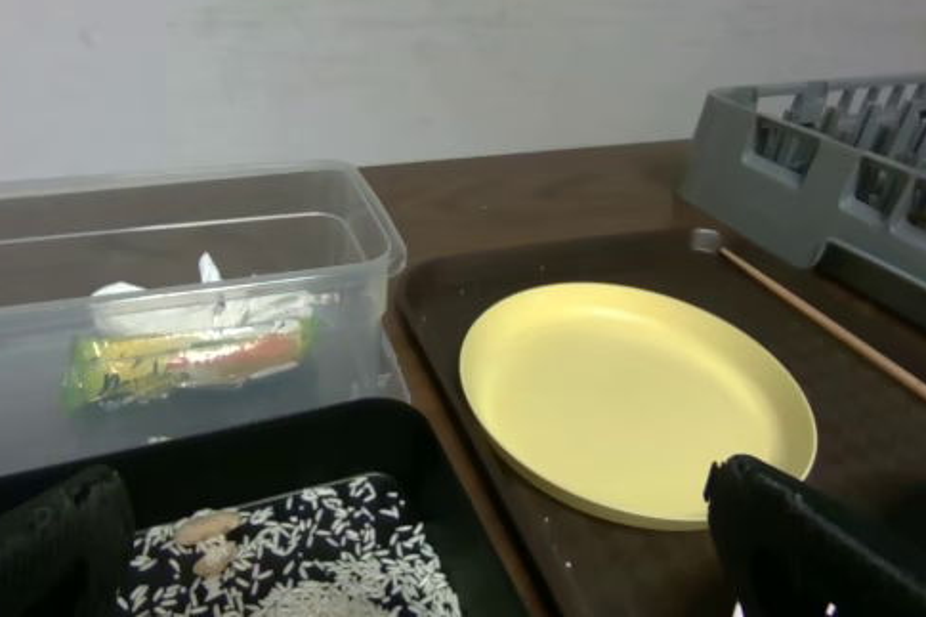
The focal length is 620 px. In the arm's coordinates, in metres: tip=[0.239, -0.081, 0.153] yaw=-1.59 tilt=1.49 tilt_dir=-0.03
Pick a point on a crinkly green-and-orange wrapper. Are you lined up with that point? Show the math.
Crinkly green-and-orange wrapper: pixel (128, 369)
Where the gripper would land, going straight down: below the picture
Gap right in the picture: about -0.113 m
Gap up in the picture: about 0.136 m
Picture right, in the arm's axes = (cos(yaw), sin(yaw)) = (cos(-1.59), sin(-1.59)) = (-0.019, -1.000)
Picture up, in the arm's axes = (-sin(yaw), cos(yaw)) = (1.000, -0.019)
Move = gap right * picture right + gap up * picture up = -0.113 * (-0.019, -1.000) + 0.136 * (1.000, -0.019) = (0.138, 0.110) m
Goal = tip + move = (0.239, -0.081) + (0.138, 0.110) = (0.377, 0.029) m
Distance to move = sqrt(0.138^2 + 0.110^2) = 0.176 m
Lined up (within 0.02 m)? 0.176 >= 0.02, so no
